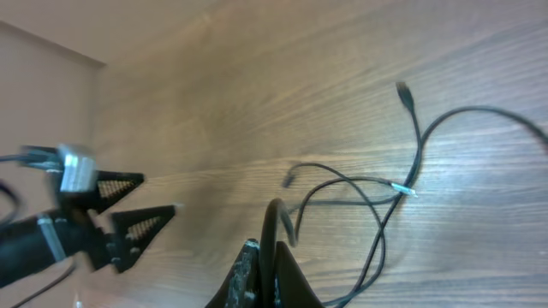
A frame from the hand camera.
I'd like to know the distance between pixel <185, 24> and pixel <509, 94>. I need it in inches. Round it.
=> 26
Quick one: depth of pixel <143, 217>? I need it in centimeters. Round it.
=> 30
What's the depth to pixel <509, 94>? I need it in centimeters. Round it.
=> 33
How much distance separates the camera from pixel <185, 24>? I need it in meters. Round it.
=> 0.68
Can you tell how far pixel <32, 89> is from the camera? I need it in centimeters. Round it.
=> 78
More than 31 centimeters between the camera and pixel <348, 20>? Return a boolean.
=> True
